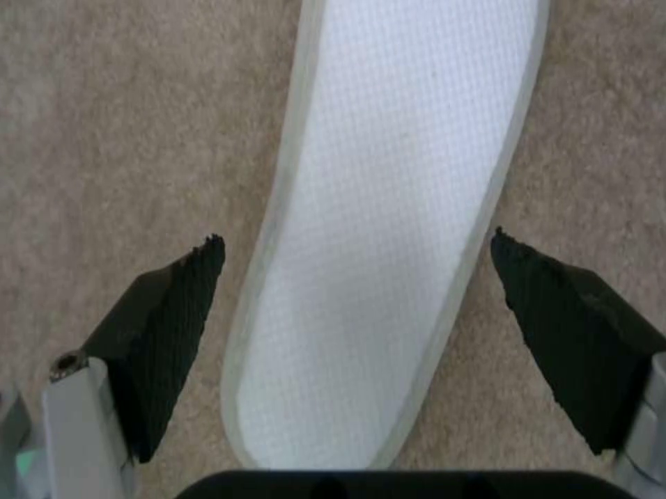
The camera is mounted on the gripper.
Query: From the camera, how far is the slipper located at [389, 229] (meters)? A rough figure will do. Digits only.
Result: 0.14
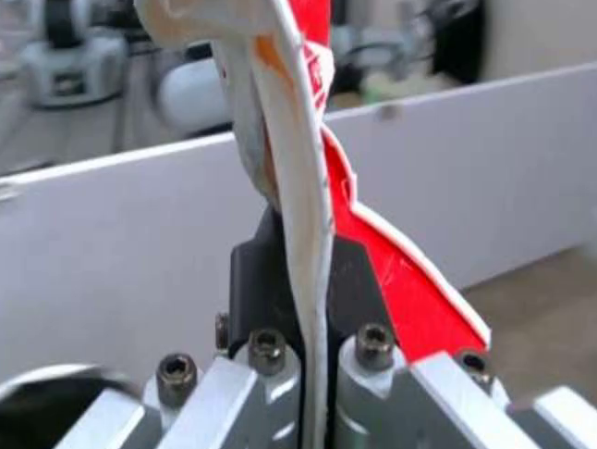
Query: From the camera, how far is pixel [575, 356] (meters)? A rough figure will do. Digits only.
Result: 1.06
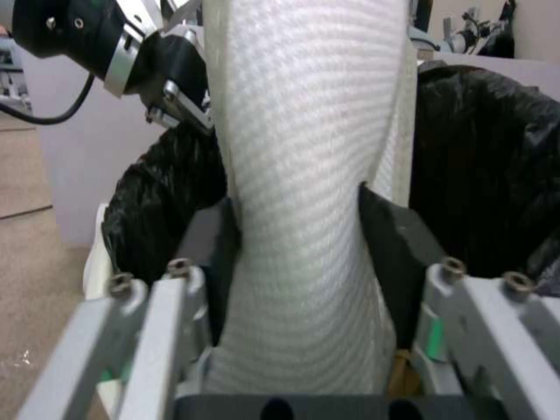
Query: From the camera, how far is pixel [517, 38] (meters)? A rough figure will do. Digits only.
Result: 1.29
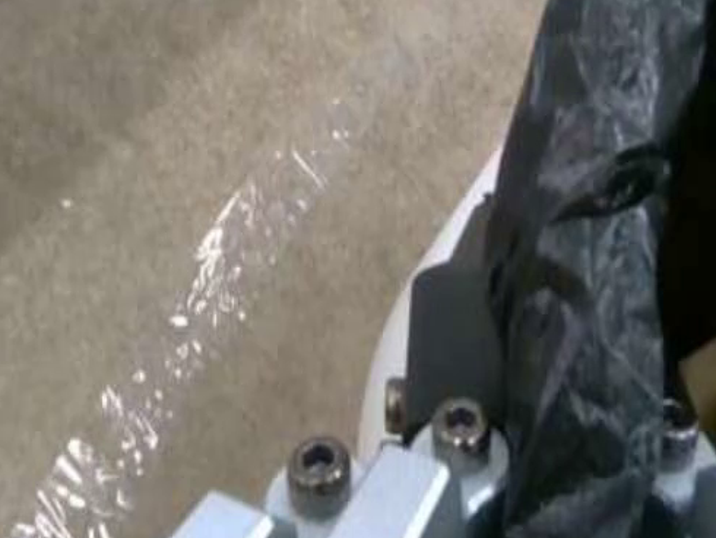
Query: From the camera, how far is pixel [297, 228] (meters)? A rough figure will do. Digits only.
Result: 0.53
